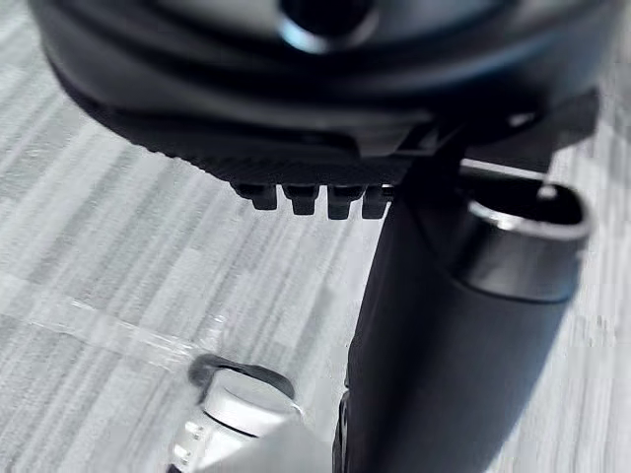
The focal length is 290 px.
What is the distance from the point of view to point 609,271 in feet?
3.29

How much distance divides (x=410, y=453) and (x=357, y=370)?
1.8 cm

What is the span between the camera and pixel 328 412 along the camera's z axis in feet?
1.98

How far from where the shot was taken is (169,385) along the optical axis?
51.9 centimetres

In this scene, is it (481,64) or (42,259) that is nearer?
(481,64)

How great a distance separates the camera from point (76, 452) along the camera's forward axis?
0.46 metres

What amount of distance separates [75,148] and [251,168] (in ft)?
2.29

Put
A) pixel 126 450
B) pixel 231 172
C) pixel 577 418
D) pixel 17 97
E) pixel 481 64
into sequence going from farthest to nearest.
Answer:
pixel 577 418 → pixel 17 97 → pixel 126 450 → pixel 231 172 → pixel 481 64

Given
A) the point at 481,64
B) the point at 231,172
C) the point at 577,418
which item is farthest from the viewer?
the point at 577,418

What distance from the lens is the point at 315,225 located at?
676mm

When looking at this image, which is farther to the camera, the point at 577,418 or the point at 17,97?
the point at 577,418

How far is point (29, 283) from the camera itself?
0.48m

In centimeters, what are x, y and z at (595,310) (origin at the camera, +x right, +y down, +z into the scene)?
(86.4, 19.0, 94.4)

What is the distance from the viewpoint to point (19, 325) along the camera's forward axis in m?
0.47

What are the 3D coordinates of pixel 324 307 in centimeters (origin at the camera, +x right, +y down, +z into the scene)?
(-0.9, 12.3, 64.4)

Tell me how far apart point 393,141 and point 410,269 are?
2.1 cm

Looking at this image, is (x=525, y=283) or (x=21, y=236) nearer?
(x=525, y=283)

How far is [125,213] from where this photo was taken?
1.821ft

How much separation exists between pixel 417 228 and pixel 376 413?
37mm

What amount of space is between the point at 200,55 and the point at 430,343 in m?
0.05

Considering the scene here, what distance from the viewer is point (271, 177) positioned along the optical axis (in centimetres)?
6.8

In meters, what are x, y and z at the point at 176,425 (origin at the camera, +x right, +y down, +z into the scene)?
(-0.264, 0.301, 0.510)

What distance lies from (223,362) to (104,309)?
225 millimetres
